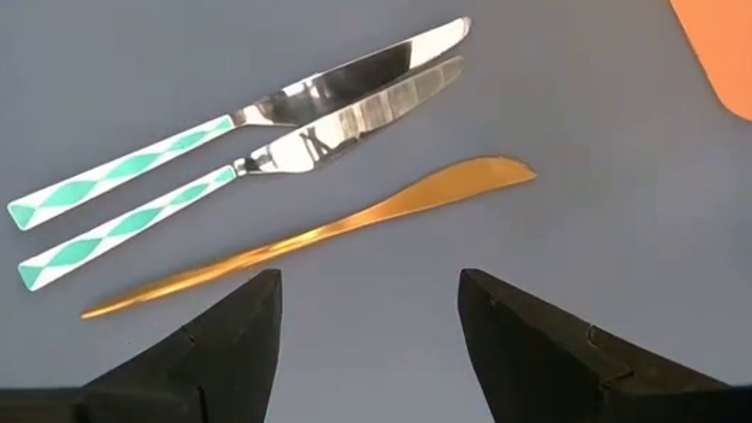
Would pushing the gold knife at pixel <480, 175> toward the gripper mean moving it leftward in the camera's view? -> yes
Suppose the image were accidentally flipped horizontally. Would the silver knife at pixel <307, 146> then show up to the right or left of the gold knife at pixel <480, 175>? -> right
